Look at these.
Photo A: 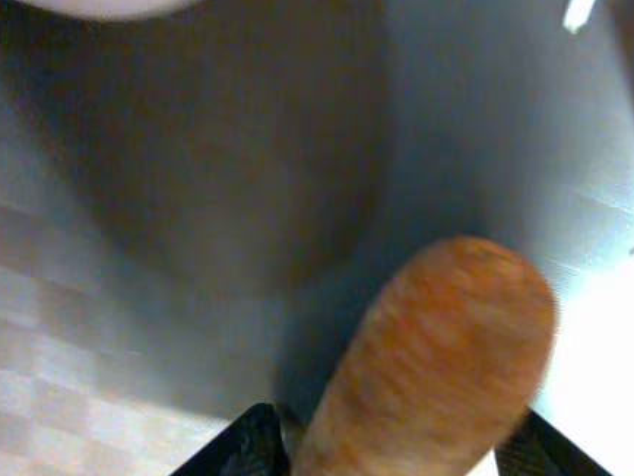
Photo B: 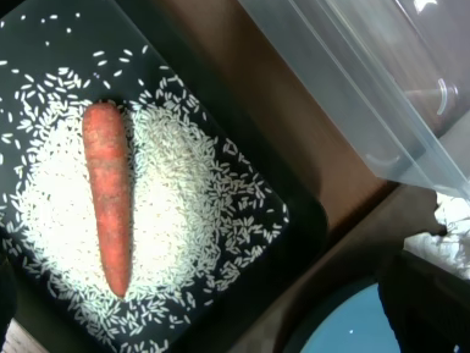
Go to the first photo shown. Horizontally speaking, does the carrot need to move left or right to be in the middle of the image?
left
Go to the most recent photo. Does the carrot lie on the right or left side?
left
